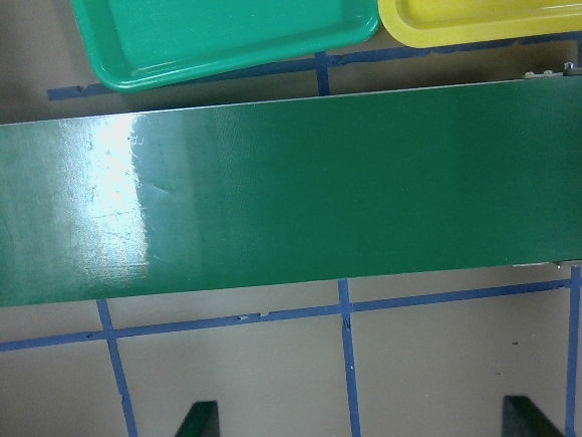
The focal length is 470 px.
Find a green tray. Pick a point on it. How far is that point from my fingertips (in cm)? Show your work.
Where the fingertips would meet: pixel (357, 409), depth ≈ 16.0 cm
Green tray: pixel (143, 44), depth ≈ 41.0 cm
Forward = object depth − fingertip depth = 41.0 − 16.0 = 25.0 cm
Right of the fingertips ≈ -16.9 cm
Down from the fingertips ≈ -23.0 cm
Total distance = √(forward² + right² + down²) = √(25.0² + (-16.9)² + (-23.0)²) = 37.9 cm
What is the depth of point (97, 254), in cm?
38.6
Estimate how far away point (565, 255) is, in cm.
39.2
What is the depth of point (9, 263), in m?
0.386
